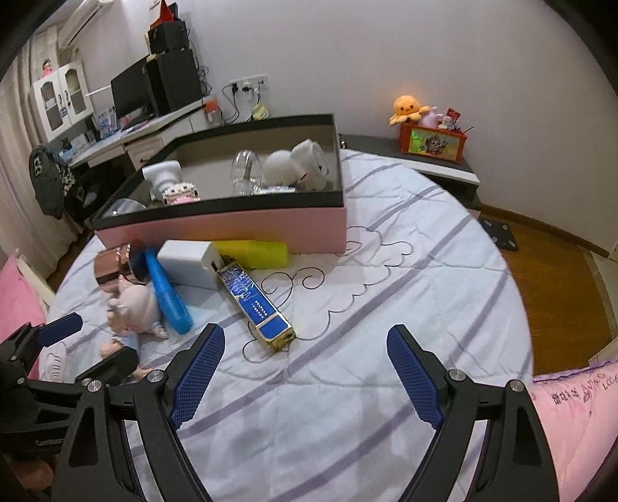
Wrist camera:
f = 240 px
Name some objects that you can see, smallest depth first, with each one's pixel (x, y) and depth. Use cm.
1. blue marker: [171, 305]; 15.7 cm
2. white rectangular box: [189, 263]; 16.5 cm
3. copper metallic cylinder: [128, 260]; 16.9 cm
4. pink and black box: [315, 222]; 17.7 cm
5. yellow tube: [249, 254]; 18.5 cm
6. clear glass light bulb: [246, 170]; 24.8 cm
7. orange octopus plush: [406, 108]; 85.2 cm

